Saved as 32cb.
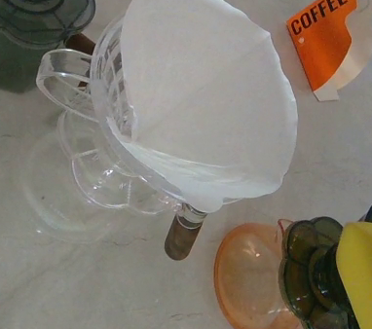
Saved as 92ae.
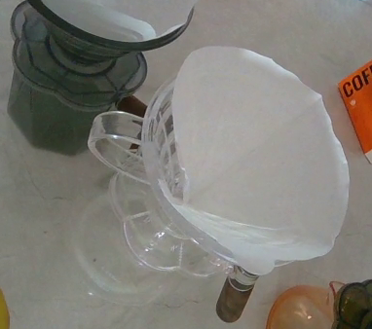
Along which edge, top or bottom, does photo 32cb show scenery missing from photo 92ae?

bottom

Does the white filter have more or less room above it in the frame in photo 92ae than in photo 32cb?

more

